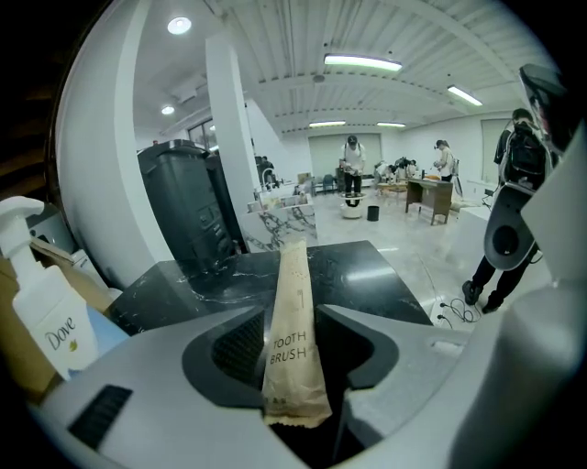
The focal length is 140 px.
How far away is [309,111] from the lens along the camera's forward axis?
137.30 inches

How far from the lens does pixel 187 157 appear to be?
0.689 meters

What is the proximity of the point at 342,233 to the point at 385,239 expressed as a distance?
707 mm

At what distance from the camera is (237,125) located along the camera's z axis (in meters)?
0.906

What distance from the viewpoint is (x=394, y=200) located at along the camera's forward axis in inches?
145.40

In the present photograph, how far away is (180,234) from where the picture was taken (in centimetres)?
68.4

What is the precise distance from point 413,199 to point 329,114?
12.639 feet

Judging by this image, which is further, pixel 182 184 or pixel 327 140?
pixel 327 140

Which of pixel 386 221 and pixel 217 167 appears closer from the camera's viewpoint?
pixel 217 167

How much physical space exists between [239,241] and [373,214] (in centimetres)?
244.2

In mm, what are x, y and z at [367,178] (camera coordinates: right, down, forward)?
(3456, -2758, 5805)

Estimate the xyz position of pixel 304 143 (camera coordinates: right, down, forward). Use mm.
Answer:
(444, -4122, 5428)

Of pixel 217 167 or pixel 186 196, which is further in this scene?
pixel 217 167

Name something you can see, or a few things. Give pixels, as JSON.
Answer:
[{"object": "black marble sink counter", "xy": [358, 276]}]

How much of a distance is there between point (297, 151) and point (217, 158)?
17.939 feet

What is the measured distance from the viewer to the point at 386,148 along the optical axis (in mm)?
4825

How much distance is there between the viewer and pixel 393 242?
5.835 feet

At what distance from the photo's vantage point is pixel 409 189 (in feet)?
7.878
